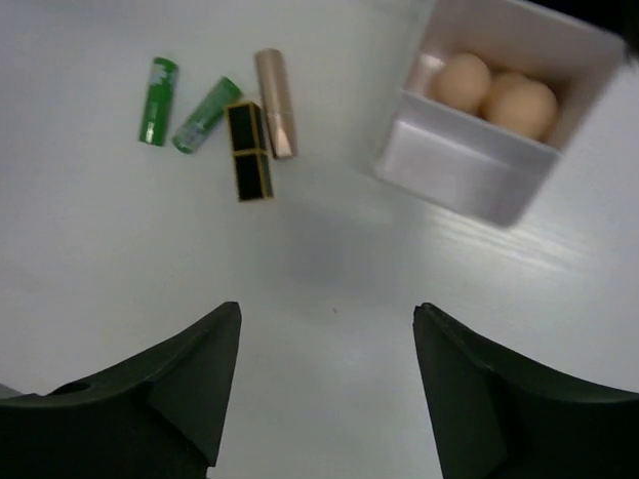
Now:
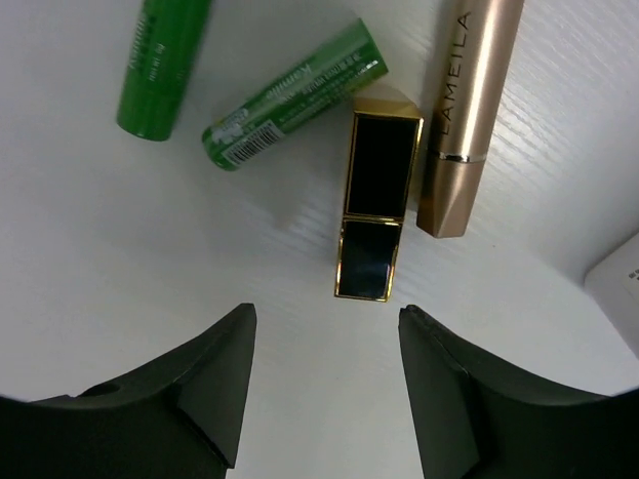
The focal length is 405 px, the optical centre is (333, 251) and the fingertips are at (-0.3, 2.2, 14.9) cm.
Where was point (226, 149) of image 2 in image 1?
[182, 140]
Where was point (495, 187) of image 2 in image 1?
[305, 130]
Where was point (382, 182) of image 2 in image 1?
[244, 133]
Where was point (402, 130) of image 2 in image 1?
[246, 109]
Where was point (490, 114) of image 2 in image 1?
[283, 93]
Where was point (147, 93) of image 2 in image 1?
[150, 124]
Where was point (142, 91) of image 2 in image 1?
[148, 124]
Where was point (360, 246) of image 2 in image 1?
[245, 169]
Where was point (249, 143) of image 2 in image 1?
[191, 135]
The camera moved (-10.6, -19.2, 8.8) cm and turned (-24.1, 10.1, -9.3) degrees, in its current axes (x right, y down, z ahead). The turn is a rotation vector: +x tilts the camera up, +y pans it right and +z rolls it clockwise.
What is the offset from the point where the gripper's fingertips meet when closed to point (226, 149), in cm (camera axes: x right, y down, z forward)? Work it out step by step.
Same point in image 1: (182, 140)
Lens distortion: small
Corrected for the turn = (182, 140) rotated by (24.1, -10.1, 9.3) degrees = (81, -151)
Disparity in y = -151 - 149 = -300 px
Pixels from centre = -151 - 251 = -402 px
Depth = (focal length · move down - pixels from centre · move ahead) / disparity = (405 · (-19.2) - (-402) · 8.8) / (-300) = (-7776 - (-3537.6)) / (-300) = -4238.4 / (-300) = 14.1 cm
Right of the camera = (x - centre x) · depth / focal length = (226 - 333) · 14.1 / 405 = -3.7 cm
Down from the camera = (y - centre y) · depth / focal length = (149 - 251) · 14.1 / 405 = -3.6 cm
Offset = (right, down, depth) - fingertips = (-3.7, -3.6, 14.1) - (-0.3, 2.2, 14.9) = (-3.4, -5.8, -0.8) cm
Would closing now pinch that exact spot? no
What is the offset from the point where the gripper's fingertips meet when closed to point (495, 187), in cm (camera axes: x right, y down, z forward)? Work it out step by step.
Same point in image 1: (305, 130)
Lens distortion: small
Corrected for the turn = (305, 130) rotated by (24.1, -10.1, 9.3) degrees = (256, -116)
Disparity in y = -116 - 187 = -303 px
Pixels from centre = -116 - 251 = -367 px
Depth = (focal length · move down - pixels from centre · move ahead) / disparity = (405 · (-19.2) - (-367) · 8.8) / (-303) = (-7776 - (-3229.6)) / (-303) = -4546.4 / (-303) = 15.0 cm
Right of the camera = (x - centre x) · depth / focal length = (495 - 333) · 15.0 / 405 = 6.0 cm
Down from the camera = (y - centre y) · depth / focal length = (187 - 251) · 15.0 / 405 = -2.4 cm
Offset = (right, down, depth) - fingertips = (6.0, -2.4, 15.0) - (-0.3, 2.2, 14.9) = (6.3, -4.6, 0.1) cm
Would closing now pinch that exact spot? no
